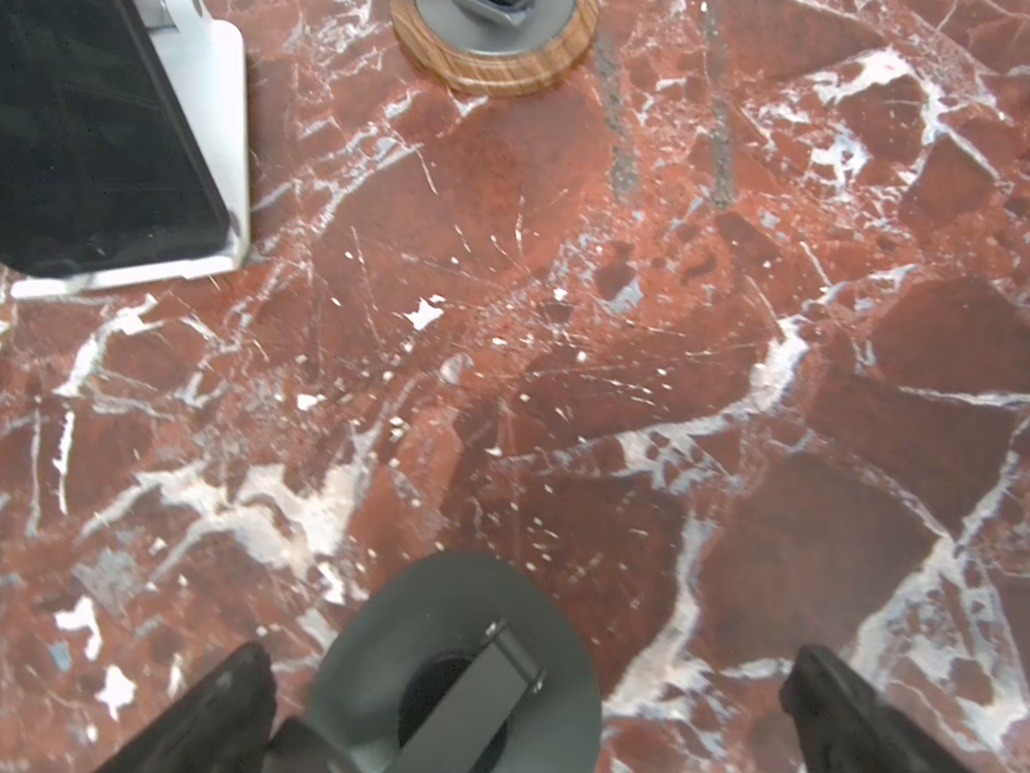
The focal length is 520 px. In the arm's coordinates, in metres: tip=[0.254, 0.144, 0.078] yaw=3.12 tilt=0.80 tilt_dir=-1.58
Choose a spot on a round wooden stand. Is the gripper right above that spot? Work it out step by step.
Round wooden stand: at (492, 38)
Spot straight below the gripper: (522, 624)
Error right in the image ≈ -0.011 m
Error up in the image ≈ 0.216 m
Image right, in the arm's axes = (cos(yaw), sin(yaw)) = (cos(3.12), sin(3.12)) = (-1.000, 0.022)
Image up, in the arm's axes = (-sin(yaw), cos(yaw)) = (-0.022, -1.000)
Move = error right · image right + error up · image up = -0.011 · (-1.000, 0.022) + 0.216 · (-0.022, -1.000) = (0.006, -0.216) m
Target = tip + move = (0.254, 0.144) + (0.006, -0.216) = (0.260, -0.072) m
Distance to move = √(0.006² + (-0.216)²) = 0.216 m
Lined up (within 0.02 m)? 0.216 ≥ 0.02, so no
